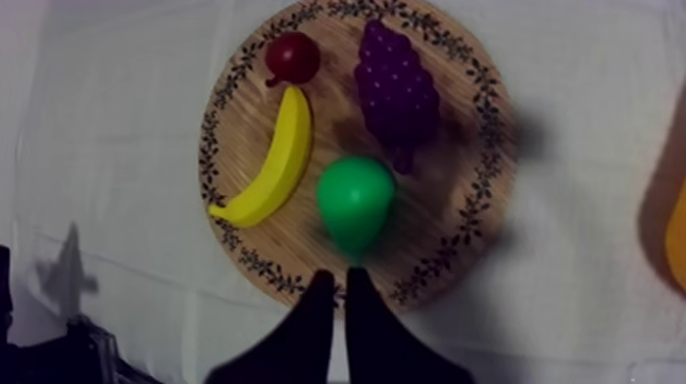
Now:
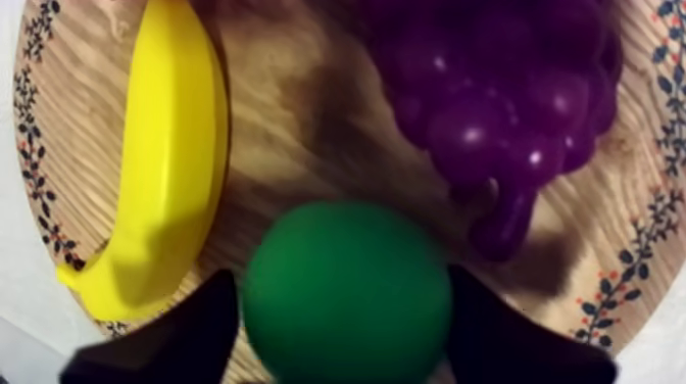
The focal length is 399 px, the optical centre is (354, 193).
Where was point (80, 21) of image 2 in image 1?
[248, 94]
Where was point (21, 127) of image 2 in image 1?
[205, 138]
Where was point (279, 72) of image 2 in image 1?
[334, 120]
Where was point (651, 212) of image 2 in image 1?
[484, 164]
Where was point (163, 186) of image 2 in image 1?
[288, 149]
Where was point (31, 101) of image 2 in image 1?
[214, 126]
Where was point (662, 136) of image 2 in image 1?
[481, 131]
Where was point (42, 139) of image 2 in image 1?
[217, 144]
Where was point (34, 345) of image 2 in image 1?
[155, 282]
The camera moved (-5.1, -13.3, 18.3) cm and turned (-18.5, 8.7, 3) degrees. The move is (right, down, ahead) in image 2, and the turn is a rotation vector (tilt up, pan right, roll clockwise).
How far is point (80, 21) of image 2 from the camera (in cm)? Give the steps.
Same point in image 1: (248, 94)
Lens distortion: too large to triangulate
Depth ≈ 12.7 cm
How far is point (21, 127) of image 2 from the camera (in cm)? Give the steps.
Same point in image 1: (205, 138)
Lens distortion: too large to triangulate
Depth ≈ 14.5 cm
